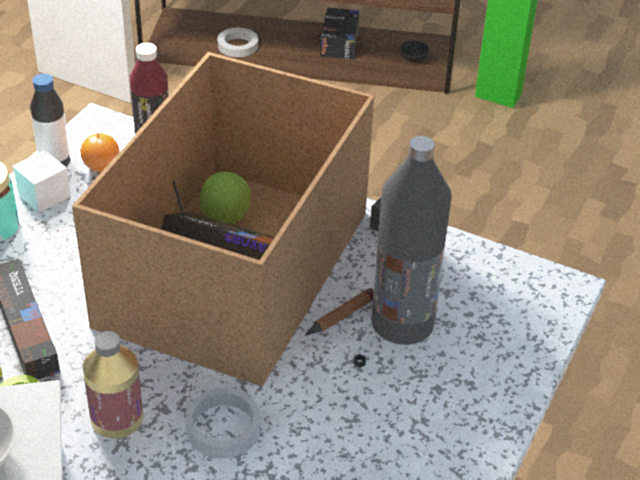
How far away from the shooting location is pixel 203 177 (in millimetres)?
1869

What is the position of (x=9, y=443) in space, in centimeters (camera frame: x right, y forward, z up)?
(-34.7, 134.6, -22.7)

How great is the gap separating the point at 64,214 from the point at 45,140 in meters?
0.13

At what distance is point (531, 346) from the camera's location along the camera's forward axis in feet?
5.40

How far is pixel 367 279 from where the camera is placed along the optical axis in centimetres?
173.6

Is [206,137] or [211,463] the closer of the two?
[211,463]

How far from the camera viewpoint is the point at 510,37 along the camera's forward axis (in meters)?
3.11

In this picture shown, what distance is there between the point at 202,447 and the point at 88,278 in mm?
275

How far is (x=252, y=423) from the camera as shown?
150.3 centimetres

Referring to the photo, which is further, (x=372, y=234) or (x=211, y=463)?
(x=372, y=234)

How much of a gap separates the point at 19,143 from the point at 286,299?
5.559ft

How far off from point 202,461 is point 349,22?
2.11 m

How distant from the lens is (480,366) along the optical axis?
63.67 inches

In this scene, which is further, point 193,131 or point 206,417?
point 193,131

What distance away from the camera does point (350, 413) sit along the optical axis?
5.087 feet

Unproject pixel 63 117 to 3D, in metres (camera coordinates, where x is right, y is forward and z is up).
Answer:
(-0.394, 1.853, 0.188)

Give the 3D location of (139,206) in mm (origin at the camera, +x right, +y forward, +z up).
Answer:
(-251, 1676, 47)

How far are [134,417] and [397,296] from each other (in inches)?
14.68

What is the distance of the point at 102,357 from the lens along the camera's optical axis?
1440 millimetres

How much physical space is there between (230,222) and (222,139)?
149mm

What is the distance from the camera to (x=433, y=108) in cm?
323.3
